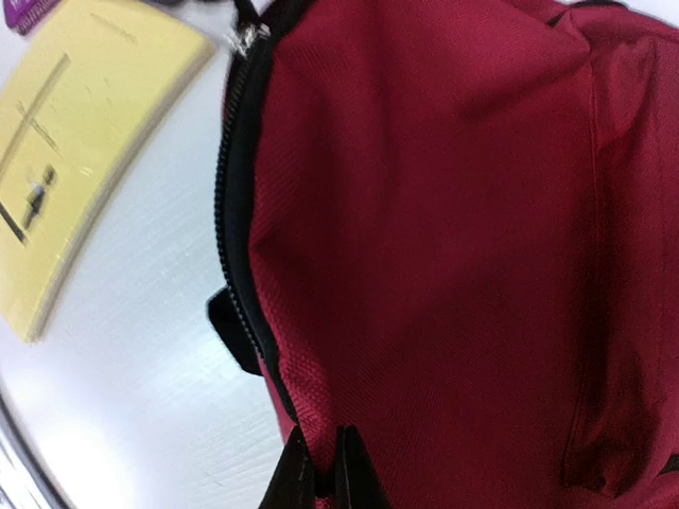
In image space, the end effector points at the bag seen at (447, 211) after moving up.
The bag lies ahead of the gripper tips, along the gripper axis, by 0.080 m.
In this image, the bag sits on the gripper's right.
